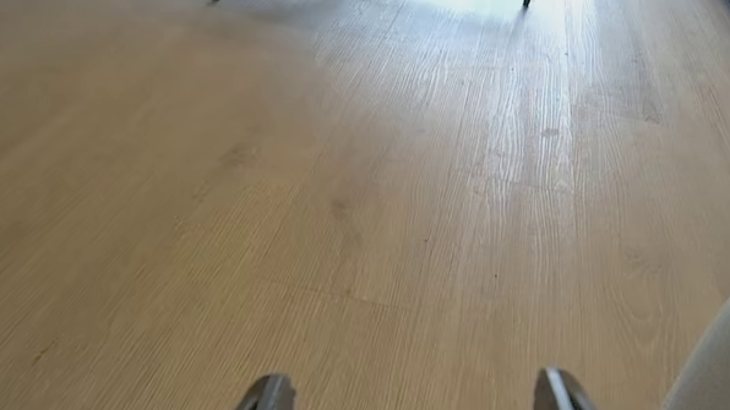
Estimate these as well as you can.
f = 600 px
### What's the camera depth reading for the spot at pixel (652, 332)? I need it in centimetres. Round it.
63

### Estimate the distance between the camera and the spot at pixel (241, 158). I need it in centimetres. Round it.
84

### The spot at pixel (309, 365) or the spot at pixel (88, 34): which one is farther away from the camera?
spot at pixel (88, 34)

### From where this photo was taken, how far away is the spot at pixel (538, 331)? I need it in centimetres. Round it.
62

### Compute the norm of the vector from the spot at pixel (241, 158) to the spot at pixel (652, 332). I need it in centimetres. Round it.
55

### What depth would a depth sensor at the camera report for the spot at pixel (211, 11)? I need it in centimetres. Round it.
126

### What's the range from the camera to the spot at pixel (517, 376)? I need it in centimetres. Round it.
57

